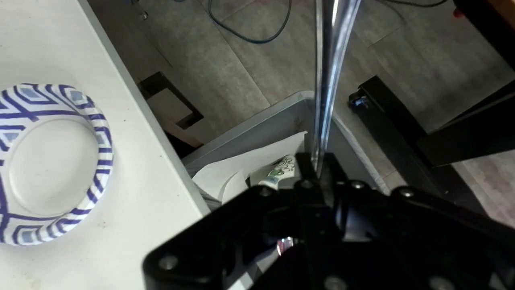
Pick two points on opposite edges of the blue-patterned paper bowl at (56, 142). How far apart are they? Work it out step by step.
Real size ≈ 13.8 cm
Edge pixels: (56, 85), (56, 237)
Size in pixels = 237 − 85 = 152 px
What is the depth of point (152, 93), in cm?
44.3
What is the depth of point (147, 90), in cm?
42.9
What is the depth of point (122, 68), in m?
0.33
